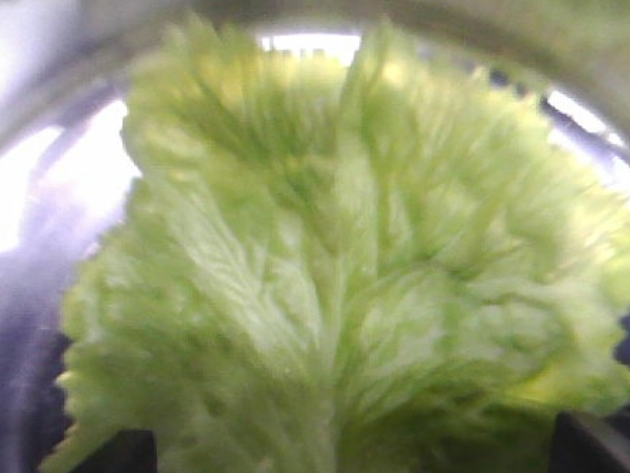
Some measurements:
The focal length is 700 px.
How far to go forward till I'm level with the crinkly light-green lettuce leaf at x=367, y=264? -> 10 millimeters
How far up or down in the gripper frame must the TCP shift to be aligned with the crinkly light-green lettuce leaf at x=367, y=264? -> 33 millimeters up
